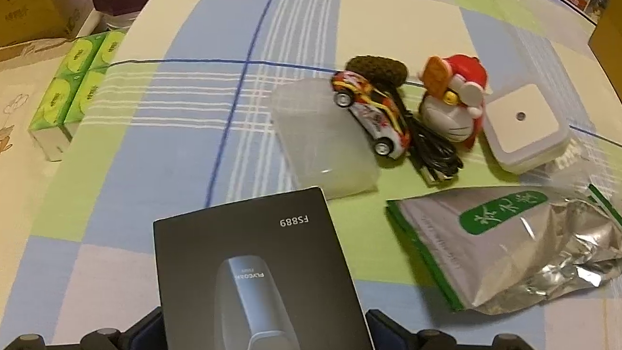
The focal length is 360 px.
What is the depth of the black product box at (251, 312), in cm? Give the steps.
Real span ≈ 7.2 cm
Endpoints: (165, 328), (356, 294)
Span in pixels = sqrt((356 - 165)^2 + (328 - 294)^2) = 194 px
Distance from the camera = focal length * real span / span in pixels = 360 * 7.2 / 194 = 13.4 cm
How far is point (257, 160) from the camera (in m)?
0.226
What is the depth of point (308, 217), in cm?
14.6
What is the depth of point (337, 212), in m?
0.208
